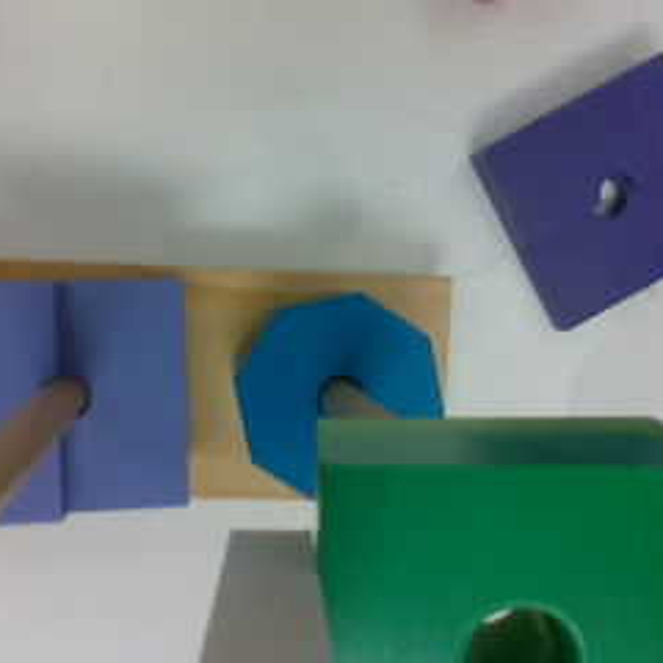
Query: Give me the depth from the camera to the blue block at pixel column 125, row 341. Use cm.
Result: ~28.0 cm.
